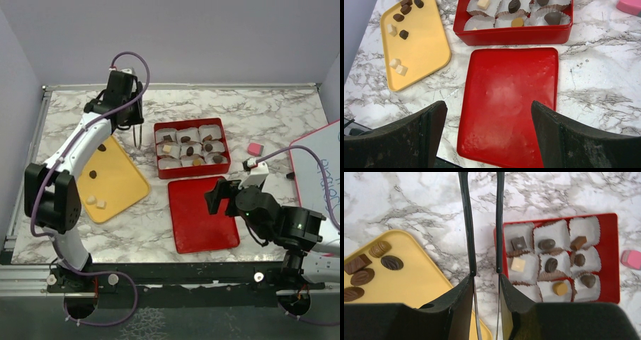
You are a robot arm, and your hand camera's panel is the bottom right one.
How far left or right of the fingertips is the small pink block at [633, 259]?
36.0 cm right

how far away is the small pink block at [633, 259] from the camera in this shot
37.9 cm

